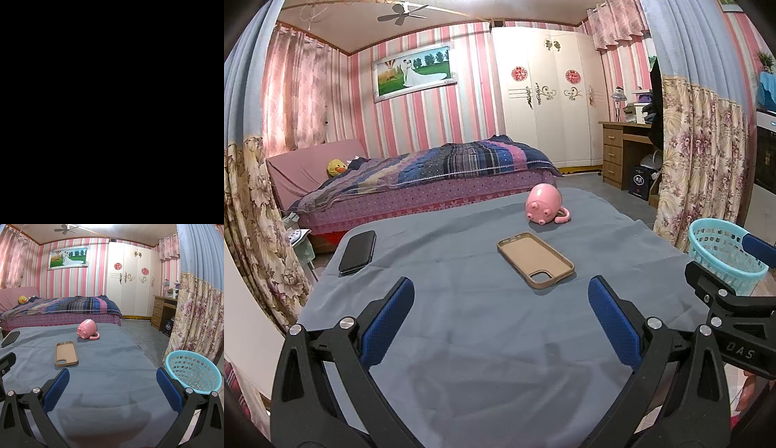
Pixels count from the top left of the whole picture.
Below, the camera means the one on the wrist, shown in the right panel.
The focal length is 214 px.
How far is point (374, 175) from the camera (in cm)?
142.2
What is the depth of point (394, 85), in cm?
249.4
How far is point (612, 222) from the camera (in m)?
0.421
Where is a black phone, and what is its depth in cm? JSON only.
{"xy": [357, 252], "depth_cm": 39.7}
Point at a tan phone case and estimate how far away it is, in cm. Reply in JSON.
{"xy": [535, 259], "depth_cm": 34.7}
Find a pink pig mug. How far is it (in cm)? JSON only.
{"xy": [544, 204], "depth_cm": 43.9}
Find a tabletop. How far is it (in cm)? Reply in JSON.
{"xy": [465, 331], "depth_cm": 23.3}
